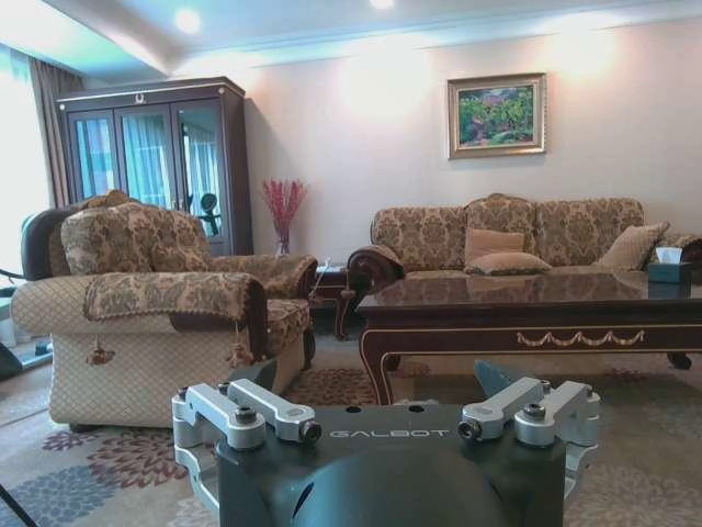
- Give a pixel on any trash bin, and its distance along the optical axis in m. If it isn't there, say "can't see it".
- can't see it
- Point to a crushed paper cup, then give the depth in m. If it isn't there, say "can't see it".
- can't see it
